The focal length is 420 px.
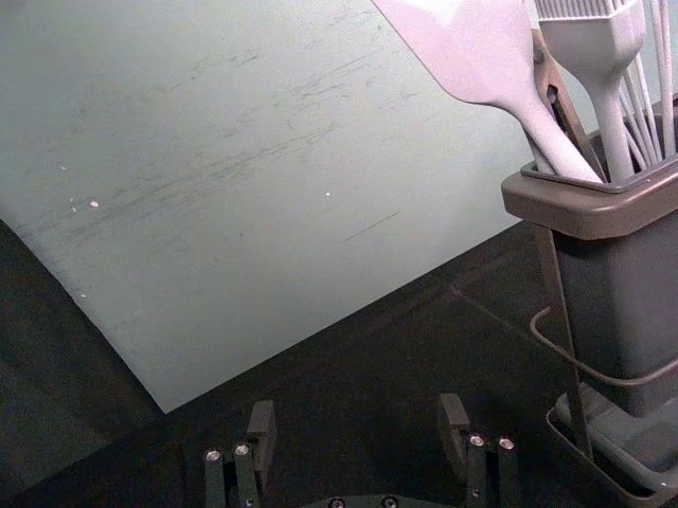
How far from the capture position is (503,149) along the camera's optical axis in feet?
2.63

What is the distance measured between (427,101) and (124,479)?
683 millimetres

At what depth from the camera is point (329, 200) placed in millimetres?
717

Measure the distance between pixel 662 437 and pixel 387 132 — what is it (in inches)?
21.75

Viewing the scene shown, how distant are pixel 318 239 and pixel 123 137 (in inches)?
13.26

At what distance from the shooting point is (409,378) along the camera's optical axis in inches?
16.58

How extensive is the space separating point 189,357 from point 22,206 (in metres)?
0.34

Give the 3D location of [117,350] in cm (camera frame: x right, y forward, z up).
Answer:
(-36.1, 66.8, -16.6)

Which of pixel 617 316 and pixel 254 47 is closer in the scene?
pixel 617 316

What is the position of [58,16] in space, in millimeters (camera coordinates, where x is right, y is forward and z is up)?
(-360, 528, 296)

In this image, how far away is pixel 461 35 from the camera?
0.18 metres

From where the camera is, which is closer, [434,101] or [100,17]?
[100,17]

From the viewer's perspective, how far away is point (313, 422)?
1.335ft

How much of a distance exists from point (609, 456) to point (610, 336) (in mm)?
135

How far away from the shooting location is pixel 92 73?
55.7 centimetres

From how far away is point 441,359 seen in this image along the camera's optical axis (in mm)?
429

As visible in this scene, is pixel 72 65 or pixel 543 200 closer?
pixel 543 200

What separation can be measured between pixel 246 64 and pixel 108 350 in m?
0.48

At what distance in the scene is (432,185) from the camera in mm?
773

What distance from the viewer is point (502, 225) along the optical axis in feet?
2.80

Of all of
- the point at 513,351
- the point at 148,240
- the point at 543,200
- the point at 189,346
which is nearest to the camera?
the point at 543,200

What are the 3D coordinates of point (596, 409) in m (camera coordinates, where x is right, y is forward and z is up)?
(0.199, 0.321, -0.125)

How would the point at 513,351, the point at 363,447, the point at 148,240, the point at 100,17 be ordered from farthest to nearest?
the point at 148,240 > the point at 100,17 > the point at 513,351 > the point at 363,447
